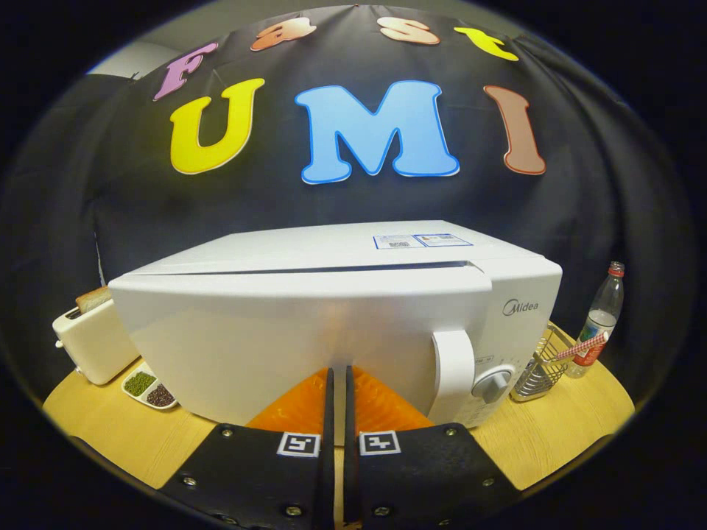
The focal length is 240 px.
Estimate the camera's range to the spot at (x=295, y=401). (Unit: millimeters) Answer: 95 millimeters
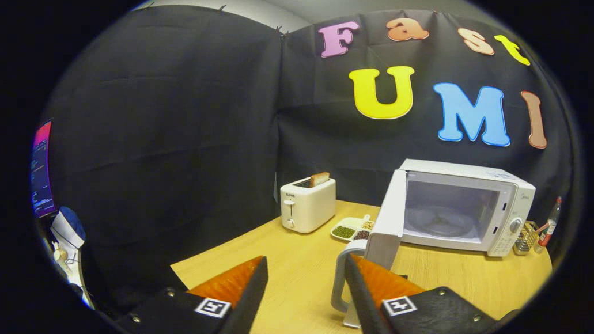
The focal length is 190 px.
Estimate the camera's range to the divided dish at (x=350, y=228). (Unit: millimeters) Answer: 565 millimeters
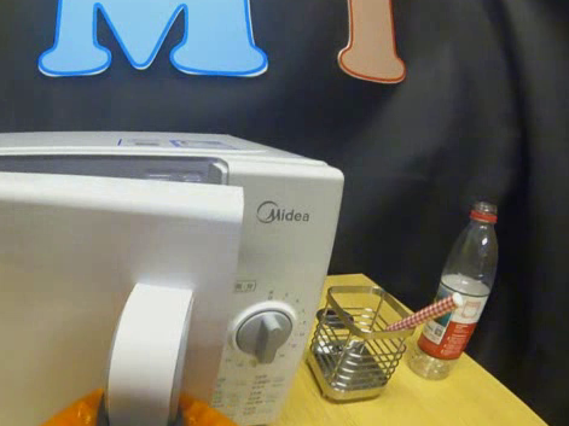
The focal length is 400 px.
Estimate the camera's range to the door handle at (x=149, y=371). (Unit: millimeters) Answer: 101 millimeters
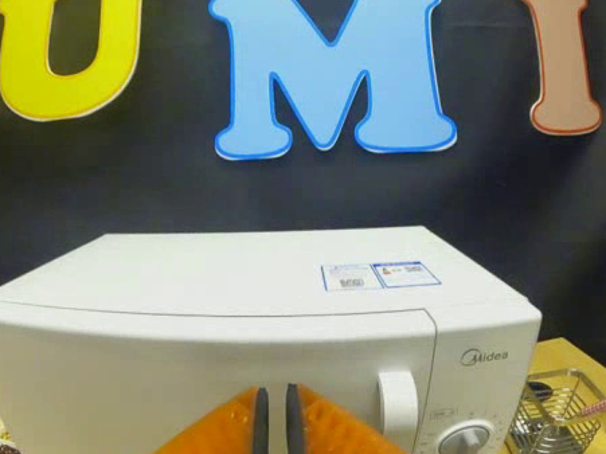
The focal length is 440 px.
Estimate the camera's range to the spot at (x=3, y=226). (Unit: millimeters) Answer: 614 millimeters
